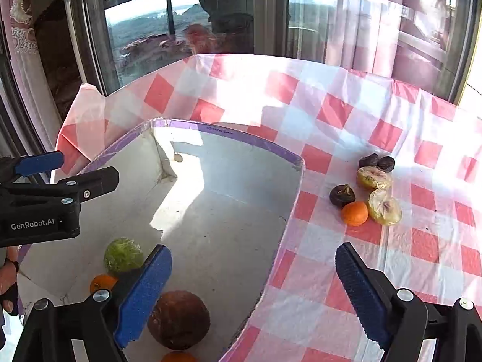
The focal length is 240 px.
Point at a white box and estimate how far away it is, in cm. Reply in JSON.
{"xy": [293, 160], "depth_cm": 25.6}
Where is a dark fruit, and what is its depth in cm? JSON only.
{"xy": [342, 194], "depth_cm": 34.2}
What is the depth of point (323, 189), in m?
0.379
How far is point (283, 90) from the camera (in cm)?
41.0
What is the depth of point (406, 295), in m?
0.066
